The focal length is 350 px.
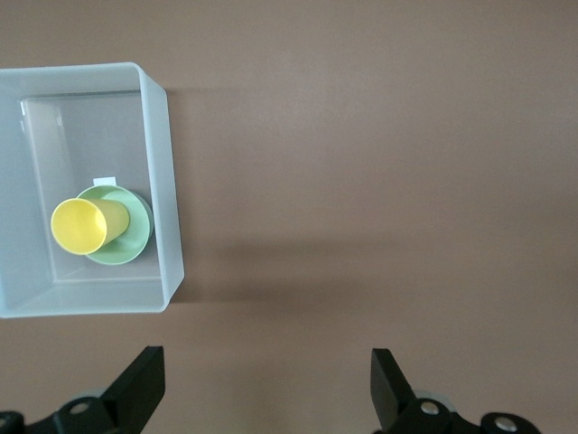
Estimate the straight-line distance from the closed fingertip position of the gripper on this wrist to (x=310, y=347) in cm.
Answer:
44.2

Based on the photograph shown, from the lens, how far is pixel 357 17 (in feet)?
1.60

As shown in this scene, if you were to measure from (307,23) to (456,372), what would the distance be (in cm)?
59.8

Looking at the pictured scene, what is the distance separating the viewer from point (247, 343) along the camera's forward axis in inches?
22.74

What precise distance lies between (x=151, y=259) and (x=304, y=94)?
0.34 meters

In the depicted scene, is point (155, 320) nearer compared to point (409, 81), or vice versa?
point (409, 81)

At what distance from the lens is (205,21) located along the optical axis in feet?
1.61

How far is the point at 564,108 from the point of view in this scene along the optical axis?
50.3cm

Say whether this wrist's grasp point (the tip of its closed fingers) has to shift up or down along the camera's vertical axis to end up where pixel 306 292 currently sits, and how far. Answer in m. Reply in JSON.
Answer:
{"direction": "down", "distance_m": 0.052}

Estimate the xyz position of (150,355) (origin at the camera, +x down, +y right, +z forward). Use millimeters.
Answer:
(54, -57, 139)

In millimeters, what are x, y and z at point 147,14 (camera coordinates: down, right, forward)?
(-292, -204, 491)

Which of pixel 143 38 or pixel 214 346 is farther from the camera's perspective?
pixel 214 346

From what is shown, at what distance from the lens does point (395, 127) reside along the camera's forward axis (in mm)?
510

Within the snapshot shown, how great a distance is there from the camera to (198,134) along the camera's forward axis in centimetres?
51.4

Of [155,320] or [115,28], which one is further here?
[155,320]

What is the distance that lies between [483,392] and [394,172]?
1.354 ft

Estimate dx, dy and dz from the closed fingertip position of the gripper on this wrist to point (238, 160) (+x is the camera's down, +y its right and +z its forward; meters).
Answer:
(-0.152, -0.068, 0.356)

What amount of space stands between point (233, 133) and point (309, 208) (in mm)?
158

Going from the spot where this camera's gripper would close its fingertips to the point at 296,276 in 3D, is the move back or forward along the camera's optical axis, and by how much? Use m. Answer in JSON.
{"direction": "forward", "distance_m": 0.391}

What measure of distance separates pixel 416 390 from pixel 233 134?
510 millimetres

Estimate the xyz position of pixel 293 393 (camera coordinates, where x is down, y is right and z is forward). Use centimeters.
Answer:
(29.5, 0.2, 59.4)

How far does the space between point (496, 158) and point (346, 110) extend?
235 millimetres

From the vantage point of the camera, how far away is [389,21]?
0.49 m

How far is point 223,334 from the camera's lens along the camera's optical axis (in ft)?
1.88

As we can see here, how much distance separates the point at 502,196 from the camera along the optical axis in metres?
0.53
